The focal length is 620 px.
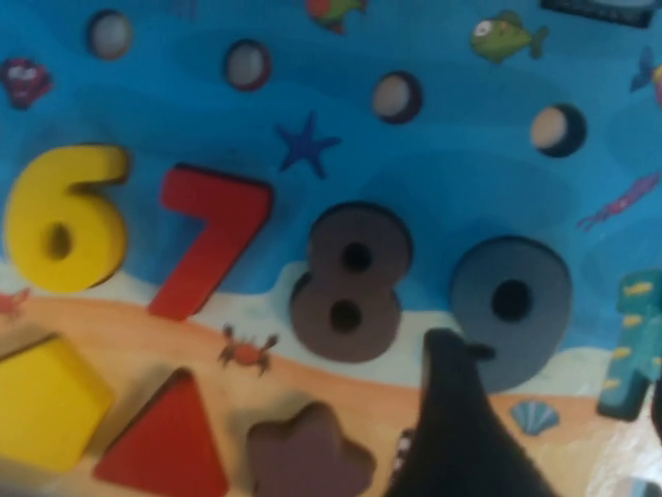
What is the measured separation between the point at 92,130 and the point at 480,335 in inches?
4.46

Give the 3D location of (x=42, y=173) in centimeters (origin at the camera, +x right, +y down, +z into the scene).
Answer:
(-7.2, -2.1, 16.1)

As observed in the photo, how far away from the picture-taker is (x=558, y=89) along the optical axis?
15.1 centimetres

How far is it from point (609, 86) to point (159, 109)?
0.363 feet

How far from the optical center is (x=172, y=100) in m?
0.162

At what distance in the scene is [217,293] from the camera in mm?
168

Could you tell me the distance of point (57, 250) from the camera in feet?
0.550

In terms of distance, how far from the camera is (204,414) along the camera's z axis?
172mm

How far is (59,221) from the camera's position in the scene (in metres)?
0.163

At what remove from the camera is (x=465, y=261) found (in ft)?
0.508

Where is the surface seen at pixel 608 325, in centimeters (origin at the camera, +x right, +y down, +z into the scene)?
(7.1, 1.7, 15.7)

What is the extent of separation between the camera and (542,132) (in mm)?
154

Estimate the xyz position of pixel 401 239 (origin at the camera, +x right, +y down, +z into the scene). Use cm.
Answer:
(2.0, -0.4, 15.4)

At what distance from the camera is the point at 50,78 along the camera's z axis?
0.542 ft

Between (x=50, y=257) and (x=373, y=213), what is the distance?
86 millimetres

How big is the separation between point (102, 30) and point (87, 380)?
0.305ft

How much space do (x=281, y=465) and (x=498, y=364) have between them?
0.063 m
